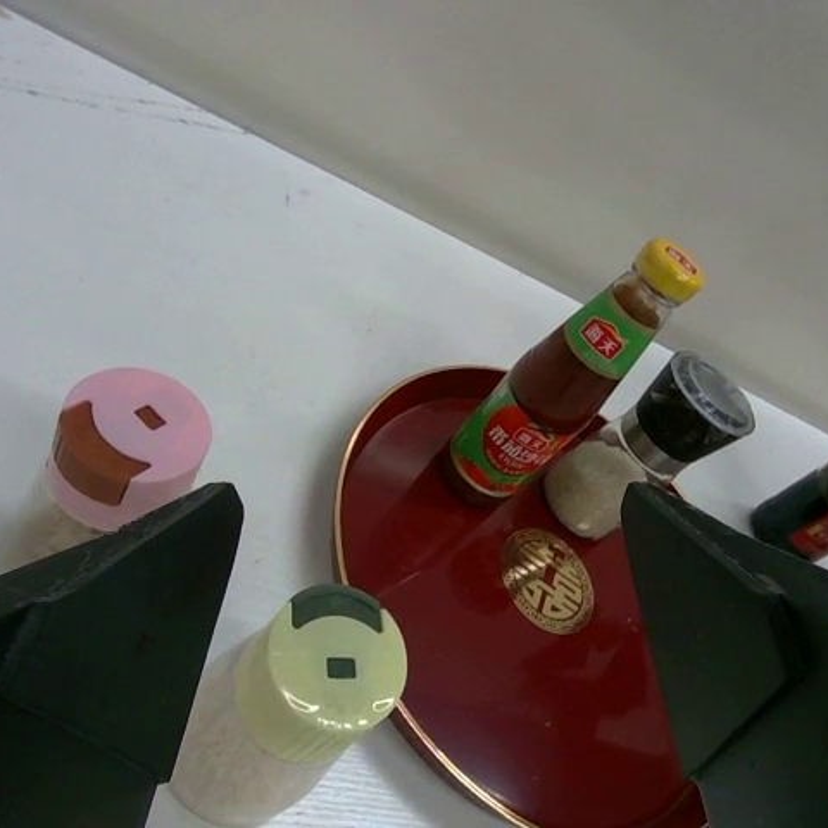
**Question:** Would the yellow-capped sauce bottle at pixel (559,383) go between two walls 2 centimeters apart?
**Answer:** no

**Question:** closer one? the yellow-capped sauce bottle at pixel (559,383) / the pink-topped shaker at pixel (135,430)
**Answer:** pink-topped shaker

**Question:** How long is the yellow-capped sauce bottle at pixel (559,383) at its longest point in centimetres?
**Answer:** 18.7

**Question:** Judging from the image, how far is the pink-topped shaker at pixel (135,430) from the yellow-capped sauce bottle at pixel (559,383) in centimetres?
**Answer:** 20.9

